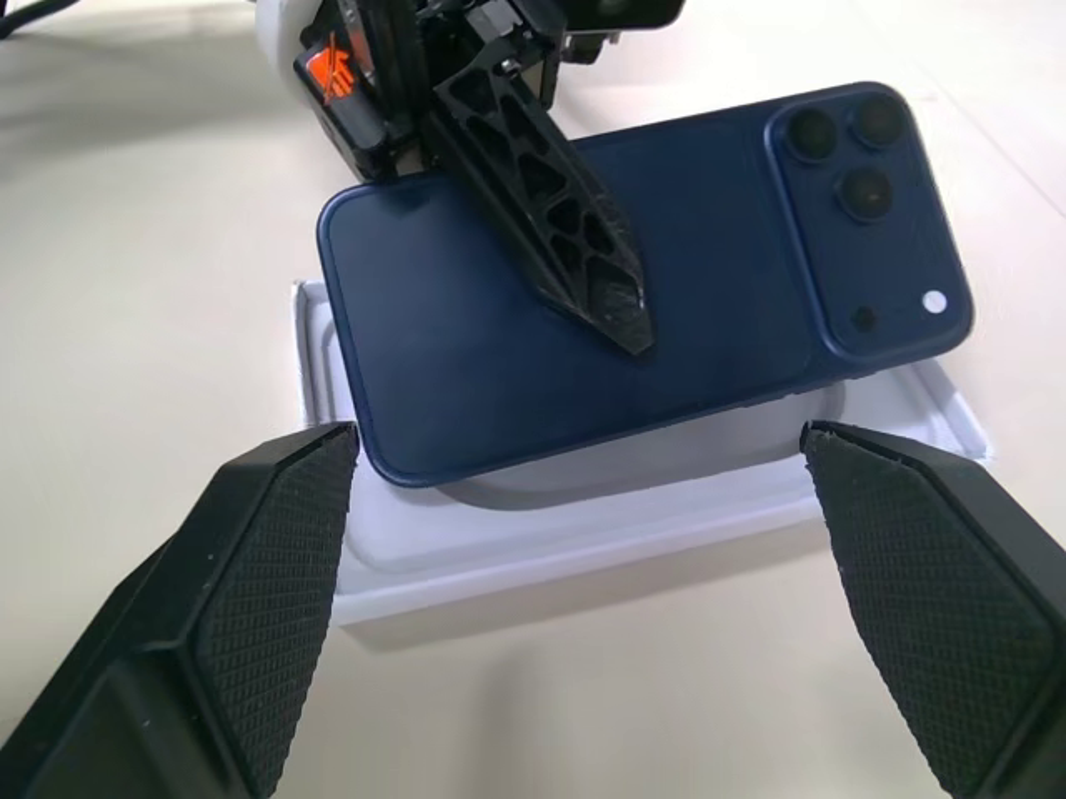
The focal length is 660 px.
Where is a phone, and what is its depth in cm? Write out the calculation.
Location: (793, 233)
Opposite edges: (342, 349), (940, 204)
Apparent size = sqrt((940 - 342)^2 + (349 - 204)^2) = 615 px
Physical size: about 14.9 cm
Depth = focal length * physical size / apparent size = 660 * 14.9 / 615 = 16.0 cm
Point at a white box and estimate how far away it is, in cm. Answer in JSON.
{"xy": [717, 478], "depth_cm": 16.8}
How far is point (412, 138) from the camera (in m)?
0.15
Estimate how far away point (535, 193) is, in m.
0.14
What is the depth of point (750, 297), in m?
0.15
